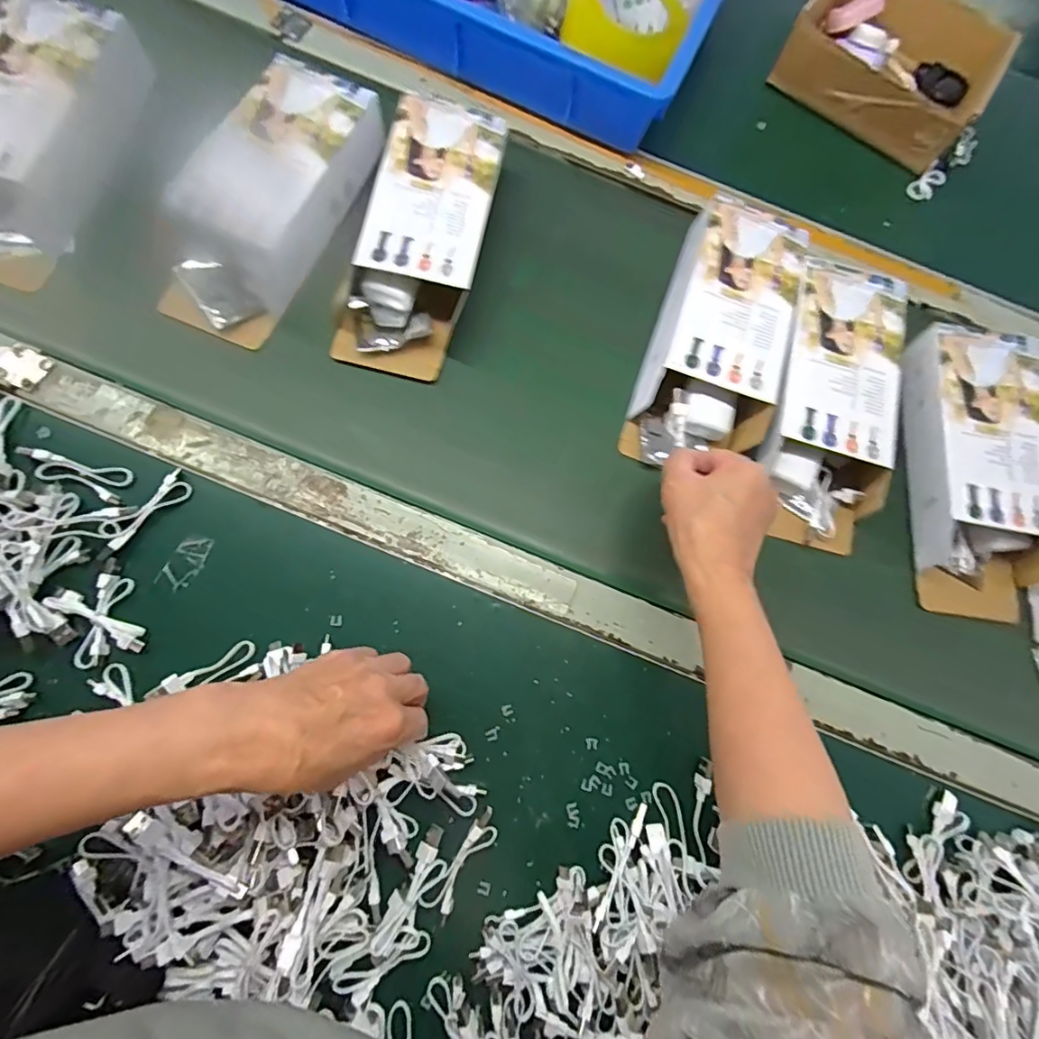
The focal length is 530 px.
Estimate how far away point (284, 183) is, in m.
0.44
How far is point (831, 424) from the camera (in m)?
0.45
